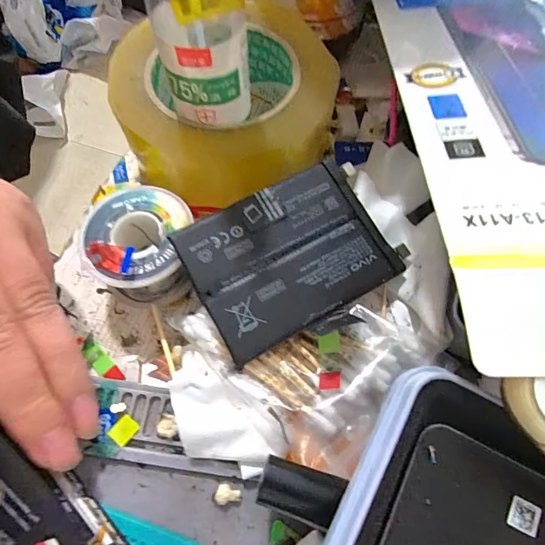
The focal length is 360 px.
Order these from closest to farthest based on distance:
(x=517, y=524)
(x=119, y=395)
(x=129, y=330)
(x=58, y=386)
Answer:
(x=517, y=524) < (x=58, y=386) < (x=119, y=395) < (x=129, y=330)

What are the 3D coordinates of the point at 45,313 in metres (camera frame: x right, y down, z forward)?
(-0.088, 0.016, 0.140)

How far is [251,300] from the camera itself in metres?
0.15

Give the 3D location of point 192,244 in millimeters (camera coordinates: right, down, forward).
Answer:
(-35, -12, 157)

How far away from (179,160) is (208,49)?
54 mm

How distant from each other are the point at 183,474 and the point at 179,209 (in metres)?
0.12

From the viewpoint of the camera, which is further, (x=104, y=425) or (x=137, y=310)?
(x=137, y=310)

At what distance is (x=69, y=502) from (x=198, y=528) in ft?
0.16

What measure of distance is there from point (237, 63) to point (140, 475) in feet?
0.59

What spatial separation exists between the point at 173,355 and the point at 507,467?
13.4 cm

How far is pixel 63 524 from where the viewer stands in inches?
5.15

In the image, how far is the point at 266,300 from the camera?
155mm

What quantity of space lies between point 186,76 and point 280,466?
6.34 inches

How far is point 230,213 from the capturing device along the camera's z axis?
0.16 meters

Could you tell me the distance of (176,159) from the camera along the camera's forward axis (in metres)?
0.18

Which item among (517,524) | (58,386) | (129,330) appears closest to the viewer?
(517,524)

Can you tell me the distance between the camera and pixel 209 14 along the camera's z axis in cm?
13.8

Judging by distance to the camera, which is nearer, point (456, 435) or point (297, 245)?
point (456, 435)

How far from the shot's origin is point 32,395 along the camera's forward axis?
5.00 inches

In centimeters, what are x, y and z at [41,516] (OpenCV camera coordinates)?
(-8.5, 8.9, 13.0)

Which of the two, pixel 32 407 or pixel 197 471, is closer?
pixel 32 407

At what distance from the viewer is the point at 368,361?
14.7 cm

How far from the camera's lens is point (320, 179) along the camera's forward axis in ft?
0.57
